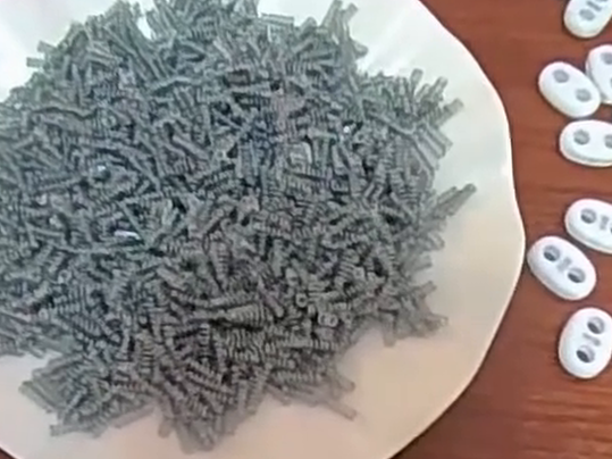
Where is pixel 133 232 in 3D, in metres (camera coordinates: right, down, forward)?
(-0.053, 0.001, 0.273)

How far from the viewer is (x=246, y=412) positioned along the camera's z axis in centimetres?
25.3

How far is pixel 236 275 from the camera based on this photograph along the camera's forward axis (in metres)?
0.27

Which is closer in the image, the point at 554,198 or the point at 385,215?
the point at 385,215

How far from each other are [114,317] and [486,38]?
0.554 ft

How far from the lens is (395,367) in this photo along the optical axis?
0.854 ft

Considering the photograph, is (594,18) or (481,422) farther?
(594,18)

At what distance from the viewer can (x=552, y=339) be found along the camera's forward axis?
28.3cm

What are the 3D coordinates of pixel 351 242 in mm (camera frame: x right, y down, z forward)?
(14, 4, 273)

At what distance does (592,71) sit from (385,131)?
84 mm

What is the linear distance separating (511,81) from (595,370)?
10.7 cm

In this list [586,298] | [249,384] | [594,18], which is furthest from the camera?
[594,18]

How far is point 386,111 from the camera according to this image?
29.5 centimetres

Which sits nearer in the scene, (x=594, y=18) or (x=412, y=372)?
(x=412, y=372)

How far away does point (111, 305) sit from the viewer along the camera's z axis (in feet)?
0.85

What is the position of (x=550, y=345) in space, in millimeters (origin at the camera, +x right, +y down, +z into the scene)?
(76, 36, 283)

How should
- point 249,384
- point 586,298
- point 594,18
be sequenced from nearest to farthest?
point 249,384 < point 586,298 < point 594,18

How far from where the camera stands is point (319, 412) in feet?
0.84

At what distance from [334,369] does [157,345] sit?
0.05m

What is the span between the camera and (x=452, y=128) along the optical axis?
0.29 metres

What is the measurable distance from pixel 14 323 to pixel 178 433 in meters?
0.06

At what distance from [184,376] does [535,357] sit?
0.357 feet

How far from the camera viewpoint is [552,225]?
30.4 cm
